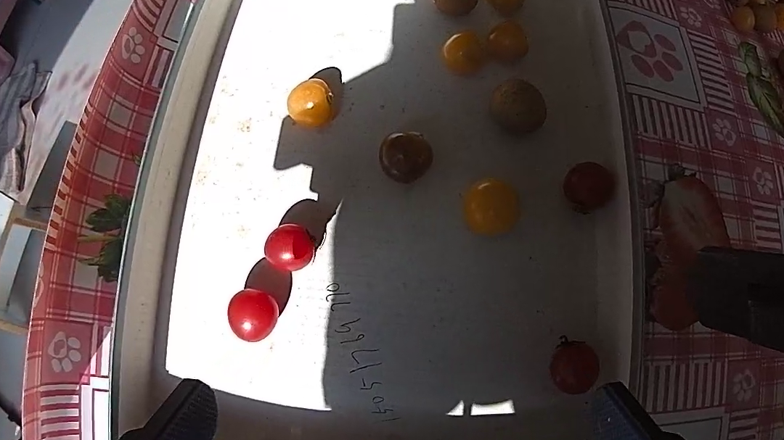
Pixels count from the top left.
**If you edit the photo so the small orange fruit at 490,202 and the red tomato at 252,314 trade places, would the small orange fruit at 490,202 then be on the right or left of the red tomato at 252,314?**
left

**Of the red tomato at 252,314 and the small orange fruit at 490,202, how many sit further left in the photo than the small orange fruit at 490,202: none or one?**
one

